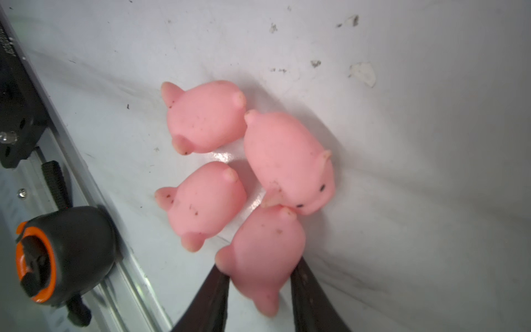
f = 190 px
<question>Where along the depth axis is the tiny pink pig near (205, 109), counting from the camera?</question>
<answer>8.6 cm</answer>
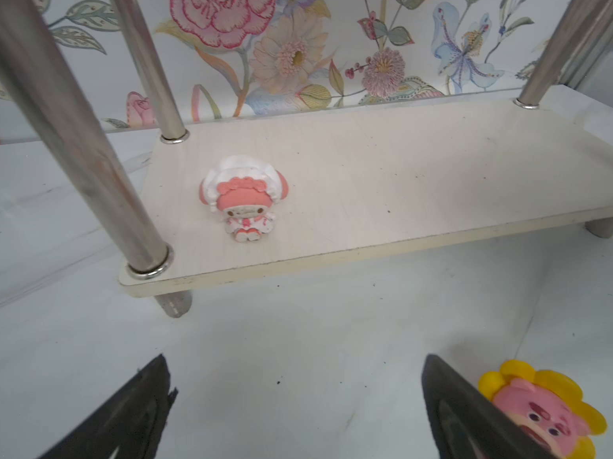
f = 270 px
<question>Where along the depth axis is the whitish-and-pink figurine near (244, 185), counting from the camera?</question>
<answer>16.7 cm</answer>
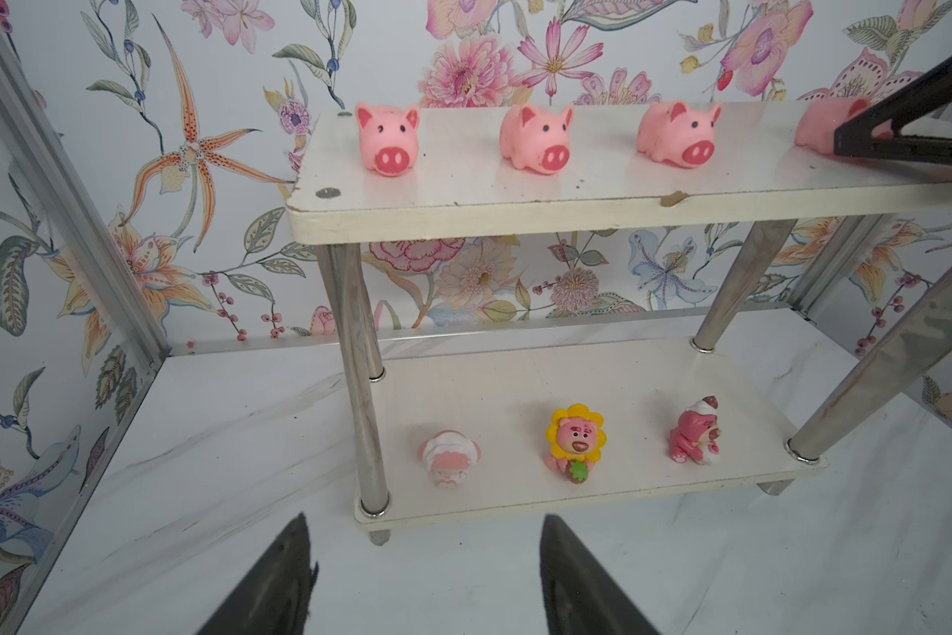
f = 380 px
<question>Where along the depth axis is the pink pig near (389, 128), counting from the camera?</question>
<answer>18.6 cm</answer>
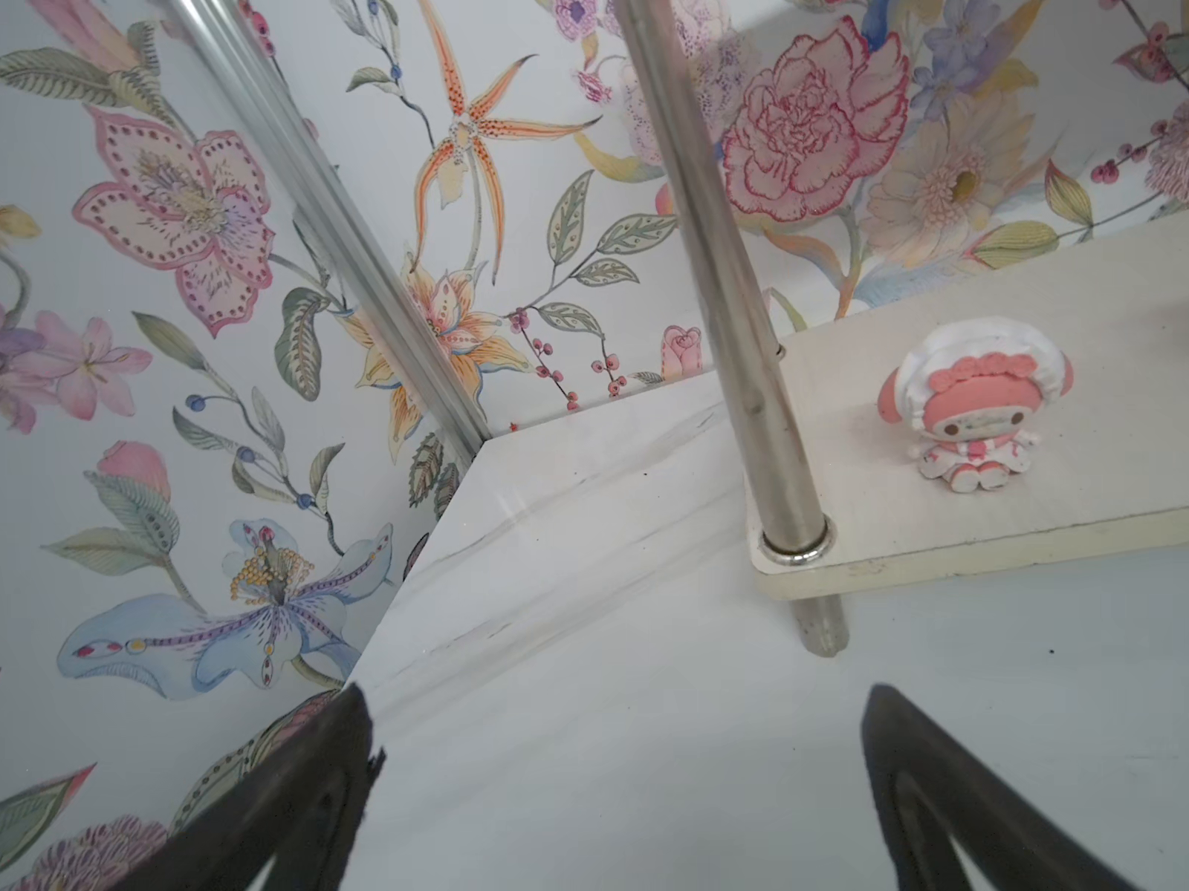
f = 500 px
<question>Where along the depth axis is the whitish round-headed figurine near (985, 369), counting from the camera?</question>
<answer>16.8 cm</answer>
